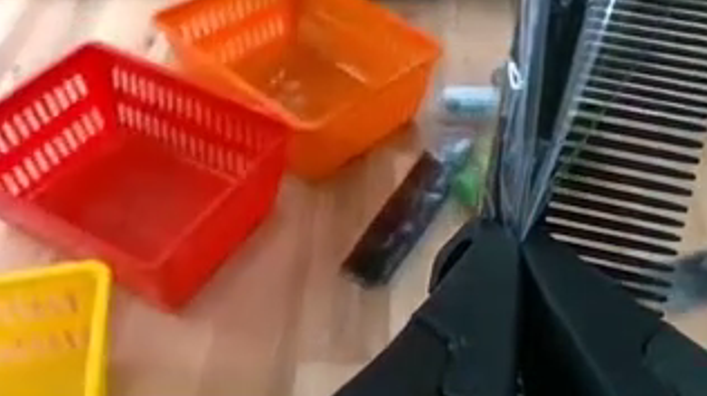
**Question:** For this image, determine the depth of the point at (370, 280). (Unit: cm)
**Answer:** 40.4 centimetres

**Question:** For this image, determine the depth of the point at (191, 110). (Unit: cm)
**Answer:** 44.3 centimetres

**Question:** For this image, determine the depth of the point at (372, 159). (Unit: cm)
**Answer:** 47.1 centimetres

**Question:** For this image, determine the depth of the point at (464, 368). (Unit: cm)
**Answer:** 6.5 centimetres

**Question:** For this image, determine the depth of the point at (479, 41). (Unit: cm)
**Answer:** 56.0 centimetres

